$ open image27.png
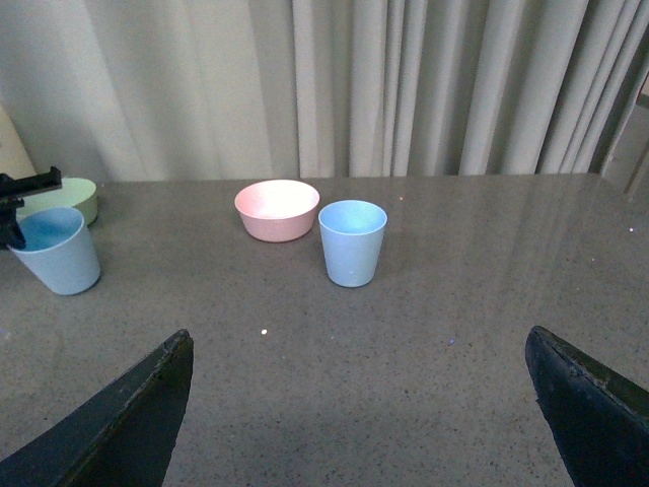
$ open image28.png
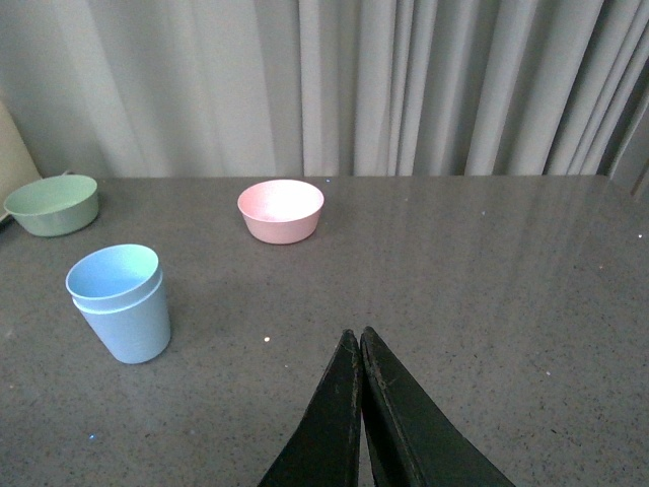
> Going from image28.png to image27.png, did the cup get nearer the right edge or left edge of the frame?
Right edge.
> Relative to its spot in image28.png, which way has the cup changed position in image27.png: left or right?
Right.
